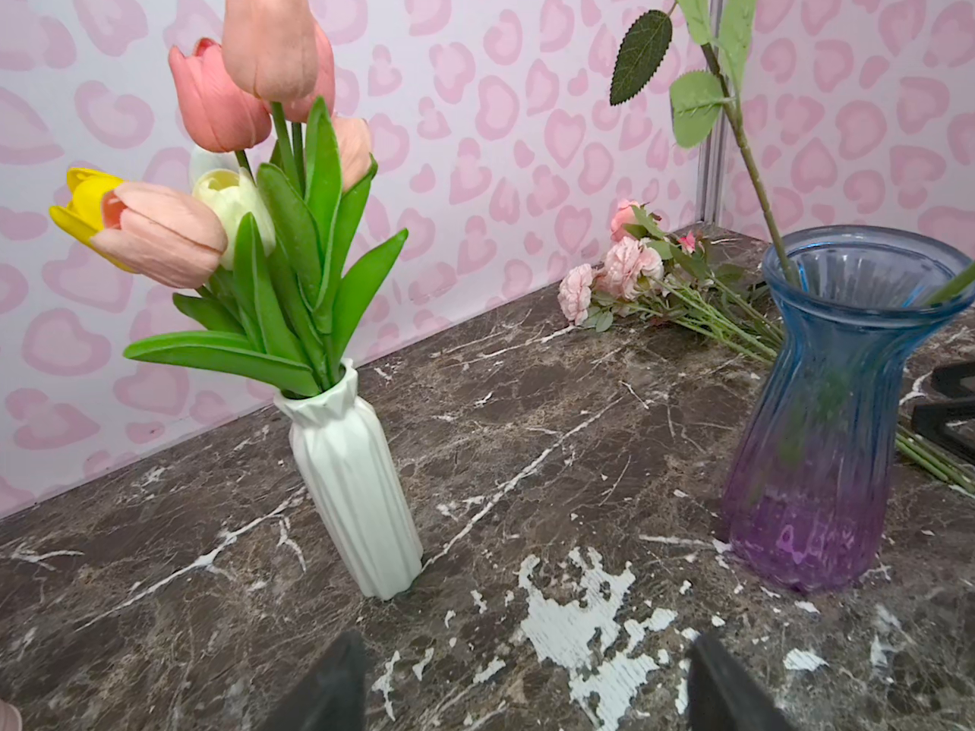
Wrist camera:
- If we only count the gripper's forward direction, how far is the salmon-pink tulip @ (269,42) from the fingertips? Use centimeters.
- 15.3 centimeters or so.
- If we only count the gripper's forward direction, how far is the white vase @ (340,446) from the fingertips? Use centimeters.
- 20.3 centimeters or so.
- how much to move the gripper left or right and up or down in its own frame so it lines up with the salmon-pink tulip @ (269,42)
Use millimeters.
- You'd move 92 millimeters left and 104 millimeters up.
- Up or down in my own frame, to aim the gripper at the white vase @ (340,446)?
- Move the gripper down.
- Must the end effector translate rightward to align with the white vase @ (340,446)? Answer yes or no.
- No.
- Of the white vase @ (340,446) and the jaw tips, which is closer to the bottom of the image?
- The jaw tips are closer to the bottom edge than the white vase @ (340,446).
